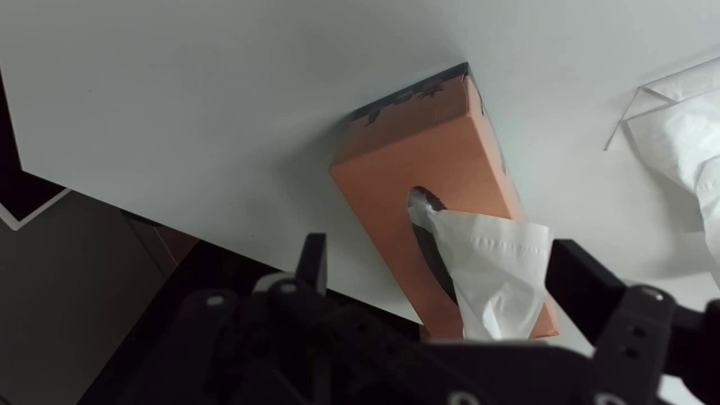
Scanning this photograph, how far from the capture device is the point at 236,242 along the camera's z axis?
0.56 m

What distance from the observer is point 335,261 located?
0.55m

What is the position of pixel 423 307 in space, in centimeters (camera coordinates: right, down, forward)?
(5.8, 9.7, 38.9)

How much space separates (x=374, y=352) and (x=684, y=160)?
0.40 m

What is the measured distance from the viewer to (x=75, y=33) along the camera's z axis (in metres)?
0.42

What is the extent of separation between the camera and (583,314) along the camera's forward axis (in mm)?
136

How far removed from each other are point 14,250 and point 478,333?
119.9 cm

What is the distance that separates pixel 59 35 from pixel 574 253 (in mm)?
515

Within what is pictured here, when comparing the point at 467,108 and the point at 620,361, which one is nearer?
the point at 620,361

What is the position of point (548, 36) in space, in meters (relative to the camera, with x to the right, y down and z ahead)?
(0.156, -0.141, 0.345)

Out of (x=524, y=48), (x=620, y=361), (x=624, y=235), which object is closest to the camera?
(x=620, y=361)

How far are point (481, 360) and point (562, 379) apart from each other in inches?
0.64

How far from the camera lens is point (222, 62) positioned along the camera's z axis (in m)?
0.41

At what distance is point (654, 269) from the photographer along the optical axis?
18.29 inches

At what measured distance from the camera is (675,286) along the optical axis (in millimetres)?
473

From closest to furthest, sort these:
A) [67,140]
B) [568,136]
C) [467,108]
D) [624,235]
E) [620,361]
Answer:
[620,361] < [467,108] < [568,136] < [624,235] < [67,140]

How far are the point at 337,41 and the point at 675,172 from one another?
0.33m

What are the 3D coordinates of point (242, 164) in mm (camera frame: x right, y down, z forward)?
(-140, -47, 482)

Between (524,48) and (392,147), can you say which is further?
(524,48)

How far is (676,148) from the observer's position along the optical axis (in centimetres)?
36.2

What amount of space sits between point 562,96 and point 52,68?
1.726 feet

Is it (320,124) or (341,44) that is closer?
(341,44)

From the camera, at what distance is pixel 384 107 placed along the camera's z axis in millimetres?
376
